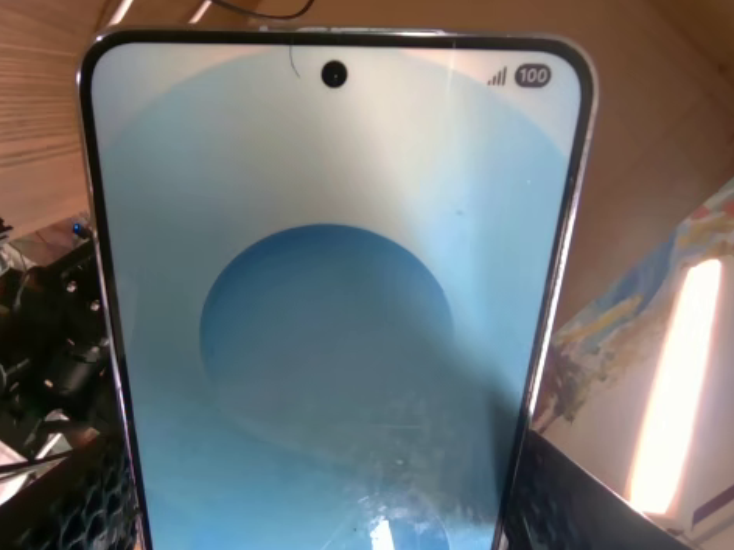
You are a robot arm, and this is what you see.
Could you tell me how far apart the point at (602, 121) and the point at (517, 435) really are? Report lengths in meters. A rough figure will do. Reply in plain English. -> The distance of the point at (602, 121) from the point at (517, 435) is about 0.87m.
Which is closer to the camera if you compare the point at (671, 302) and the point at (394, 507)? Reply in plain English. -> Looking at the point at (671, 302) and the point at (394, 507), the camera sits closer to the point at (394, 507).
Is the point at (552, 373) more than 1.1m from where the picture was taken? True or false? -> True
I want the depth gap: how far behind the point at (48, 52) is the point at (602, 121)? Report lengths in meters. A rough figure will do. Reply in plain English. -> Depth-wise, the point at (602, 121) exceeds the point at (48, 52) by 0.42m.
